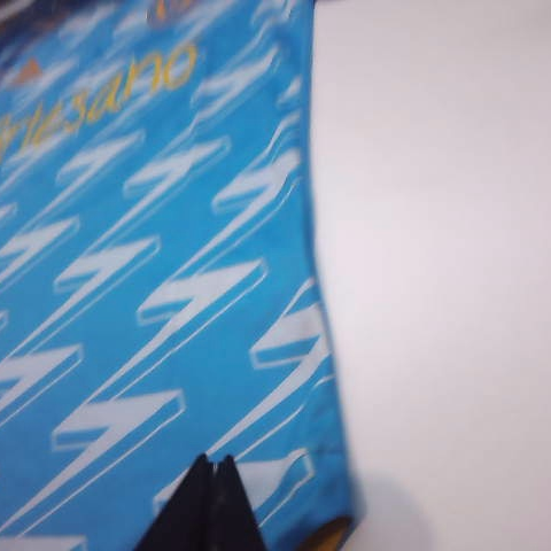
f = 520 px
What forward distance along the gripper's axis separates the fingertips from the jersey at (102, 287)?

24.3cm ahead.

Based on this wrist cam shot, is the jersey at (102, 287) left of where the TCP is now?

yes

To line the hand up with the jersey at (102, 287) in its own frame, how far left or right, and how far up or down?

Shift 11.3cm to the left and 11.8cm down.

